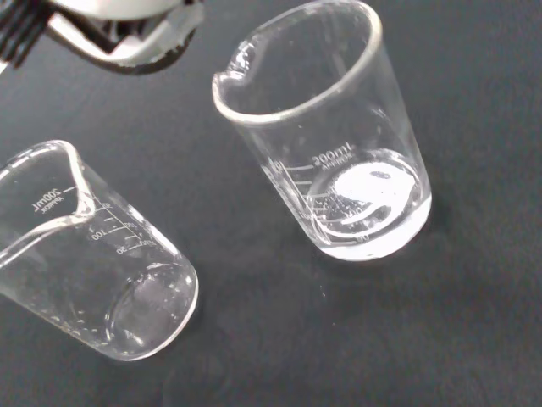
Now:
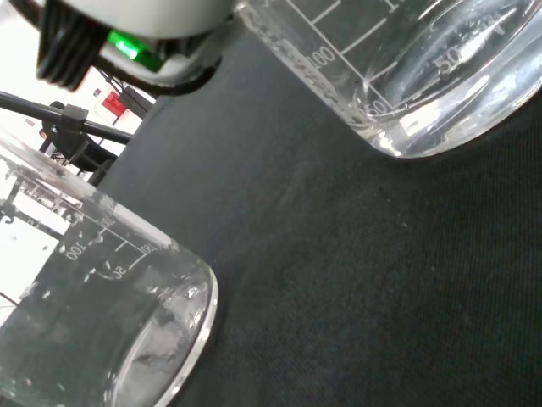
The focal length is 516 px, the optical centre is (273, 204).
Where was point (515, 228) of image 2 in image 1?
[372, 319]
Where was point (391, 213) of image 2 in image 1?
[317, 281]
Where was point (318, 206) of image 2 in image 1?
[271, 252]
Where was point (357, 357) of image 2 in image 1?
[293, 356]
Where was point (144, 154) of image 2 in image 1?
[70, 79]
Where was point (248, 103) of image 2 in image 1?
[203, 108]
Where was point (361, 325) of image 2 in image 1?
[295, 340]
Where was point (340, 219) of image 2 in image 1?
[286, 269]
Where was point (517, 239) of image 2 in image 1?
[371, 325]
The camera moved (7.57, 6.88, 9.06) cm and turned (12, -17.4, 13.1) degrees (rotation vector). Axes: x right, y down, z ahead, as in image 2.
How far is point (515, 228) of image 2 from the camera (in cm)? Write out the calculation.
Same point in image 1: (372, 319)
Lens distortion: small
With the camera's turn undone = (372, 319) rotated by (-12, 17.4, -13.1) degrees = (608, 411)
Disparity in y = 411 - 228 = 183 px
Pixels from centre = 411 - 204 = 207 px
Depth = (focal length × move down - pixels from centre × move ahead) / disparity = (516 × 6.88 - 207 × 9.06) / 183 = (3550.08 - 1875.42) / 183 = 1674.66 / 183 = 9.2 cm
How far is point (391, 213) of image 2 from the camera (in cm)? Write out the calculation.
Same point in image 1: (317, 281)
Lens distortion: small
With the camera's turn undone = (317, 281) rotated by (-12, 17.4, -13.1) degrees = (524, 375)
Disparity in y = 375 - 213 = 162 px
Pixels from centre = 375 - 204 = 171 px
Depth = (focal length × move down - pixels from centre × move ahead) / disparity = (516 × 6.88 - 171 × 9.06) / 162 = (3550.08 - 1549.26) / 162 = 2000.82 / 162 = 12.4 cm
